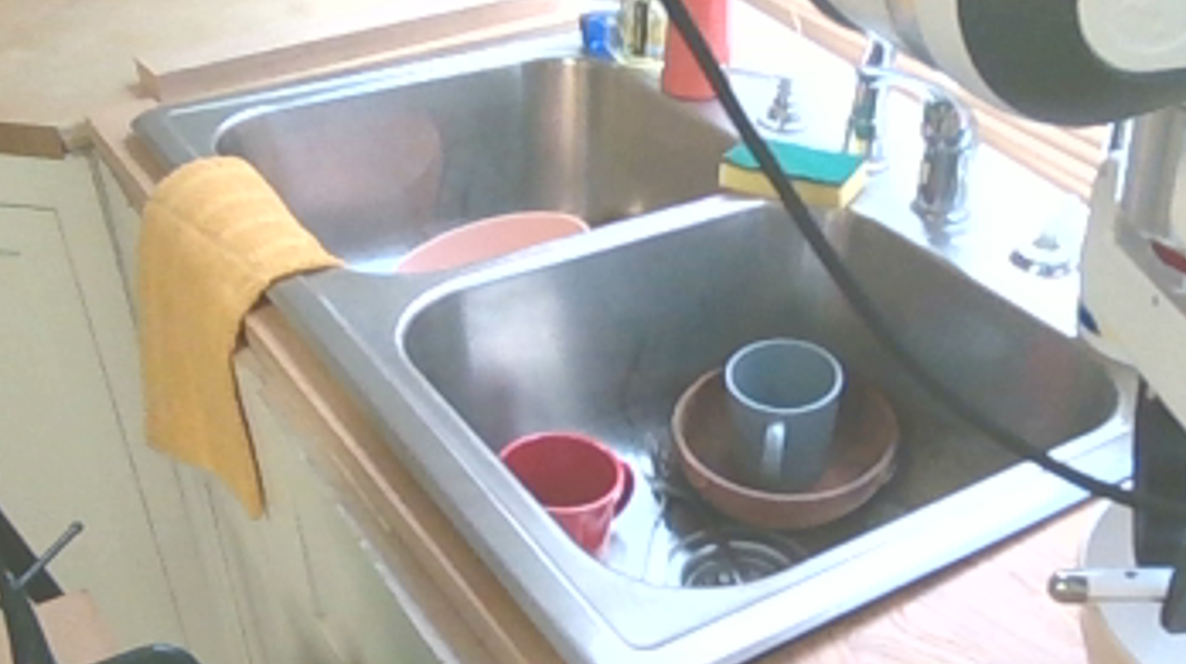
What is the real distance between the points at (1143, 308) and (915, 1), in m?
0.19
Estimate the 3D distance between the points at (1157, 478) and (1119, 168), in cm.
12.6
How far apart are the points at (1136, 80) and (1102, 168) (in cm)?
19.1
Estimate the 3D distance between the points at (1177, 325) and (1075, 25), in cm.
17.3
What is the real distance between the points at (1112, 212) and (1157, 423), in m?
0.09
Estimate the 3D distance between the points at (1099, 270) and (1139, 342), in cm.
4.7
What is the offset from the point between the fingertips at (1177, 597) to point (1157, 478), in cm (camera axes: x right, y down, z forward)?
-1.2, -5.0, -1.0
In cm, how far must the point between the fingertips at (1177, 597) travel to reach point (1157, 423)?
7.7
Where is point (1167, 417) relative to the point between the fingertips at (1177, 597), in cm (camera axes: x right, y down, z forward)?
-1.4, -7.4, -2.6
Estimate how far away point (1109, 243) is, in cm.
54.2
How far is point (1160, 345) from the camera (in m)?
0.50
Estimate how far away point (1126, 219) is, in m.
0.53
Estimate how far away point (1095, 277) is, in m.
0.56
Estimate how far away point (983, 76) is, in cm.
36.8
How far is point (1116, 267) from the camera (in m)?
0.54
